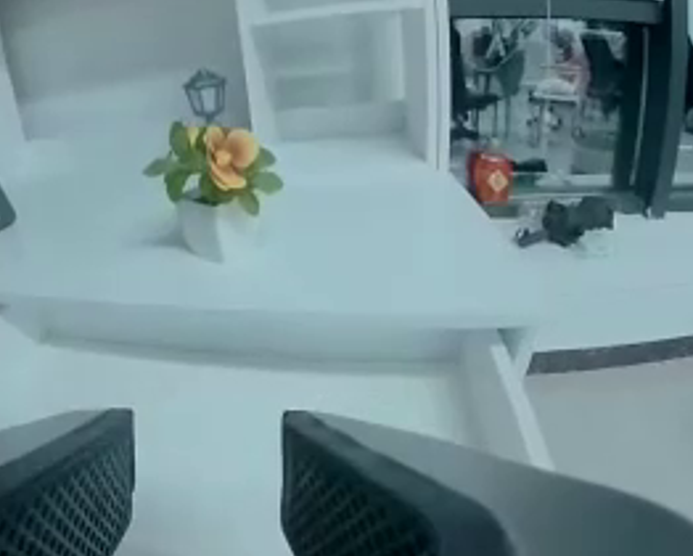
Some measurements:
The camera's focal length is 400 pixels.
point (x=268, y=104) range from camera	0.628 m
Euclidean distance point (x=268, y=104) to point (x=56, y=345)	0.506 m
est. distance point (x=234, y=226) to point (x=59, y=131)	0.853 m
